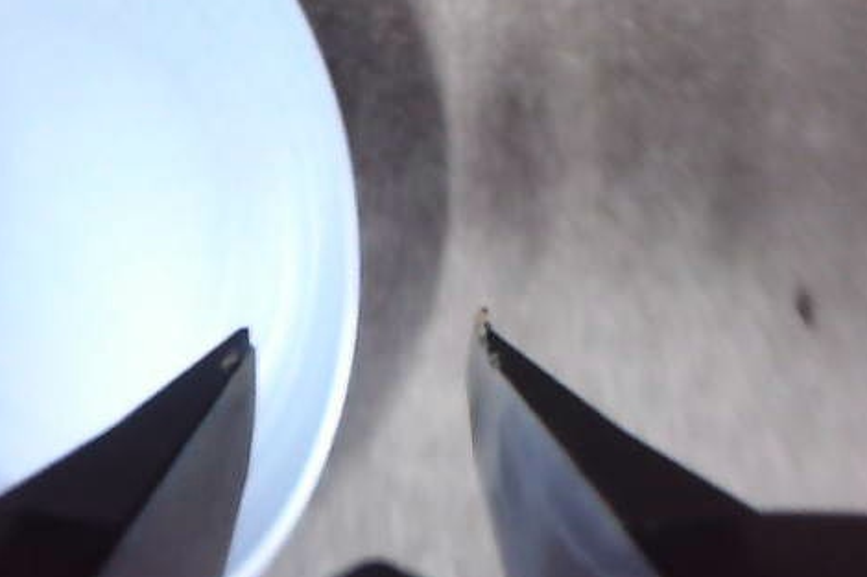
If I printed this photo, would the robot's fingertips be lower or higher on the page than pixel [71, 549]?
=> Higher
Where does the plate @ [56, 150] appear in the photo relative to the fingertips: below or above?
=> Above
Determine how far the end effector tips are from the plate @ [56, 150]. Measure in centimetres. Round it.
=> Around 14cm
